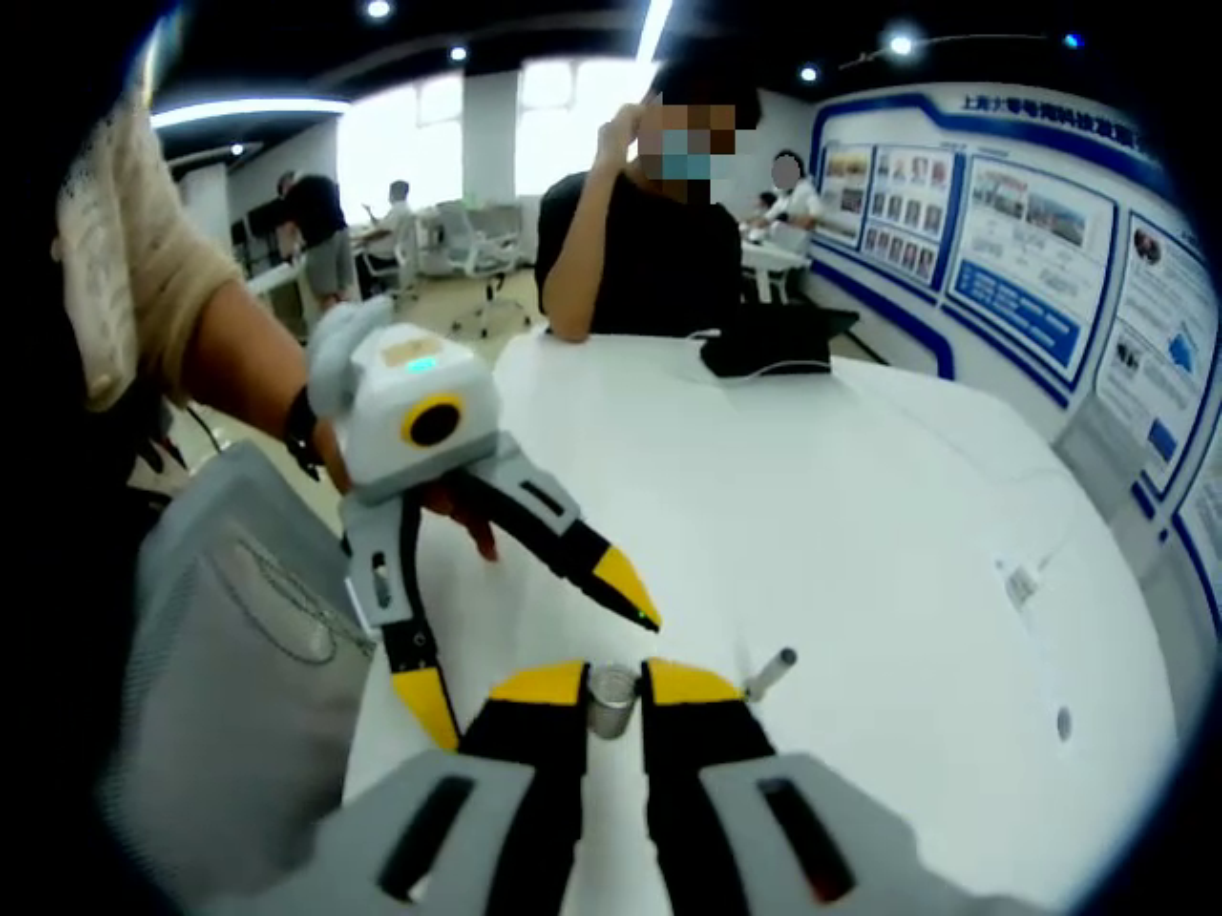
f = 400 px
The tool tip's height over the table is 11 centimetres.
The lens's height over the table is 24 centimetres.
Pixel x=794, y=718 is 0 centimetres above the table.
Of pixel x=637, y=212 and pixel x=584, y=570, pixel x=637, y=212 is higher.
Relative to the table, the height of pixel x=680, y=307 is 5 centimetres.
